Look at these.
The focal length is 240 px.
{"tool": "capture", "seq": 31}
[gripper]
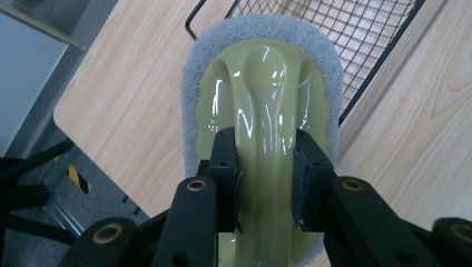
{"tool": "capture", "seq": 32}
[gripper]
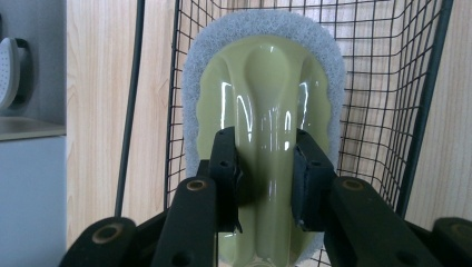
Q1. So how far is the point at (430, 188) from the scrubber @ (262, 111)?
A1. The Euclidean distance from the point at (430, 188) to the scrubber @ (262, 111) measures 17 centimetres.

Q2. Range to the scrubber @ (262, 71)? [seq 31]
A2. Looking through the camera, the scrubber @ (262, 71) is about 9 centimetres away.

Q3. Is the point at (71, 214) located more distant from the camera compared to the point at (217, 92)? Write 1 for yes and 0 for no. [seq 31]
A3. 1

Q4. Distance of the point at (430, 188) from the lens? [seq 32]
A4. Relative to the camera, the point at (430, 188) sits at a depth of 18 centimetres.

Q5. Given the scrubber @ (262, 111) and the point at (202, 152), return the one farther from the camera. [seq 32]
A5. Between the scrubber @ (262, 111) and the point at (202, 152), the more distant from the lens is the point at (202, 152).

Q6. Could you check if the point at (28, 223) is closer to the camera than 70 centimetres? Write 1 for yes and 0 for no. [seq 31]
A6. 0

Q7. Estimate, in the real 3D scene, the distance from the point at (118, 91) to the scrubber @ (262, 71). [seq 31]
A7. distance from the point at (118, 91) to the scrubber @ (262, 71) is roughly 35 centimetres

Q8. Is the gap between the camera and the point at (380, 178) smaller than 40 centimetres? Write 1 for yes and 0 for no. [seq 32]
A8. 1

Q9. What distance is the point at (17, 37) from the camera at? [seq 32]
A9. The point at (17, 37) appears at a camera distance of 142 centimetres.

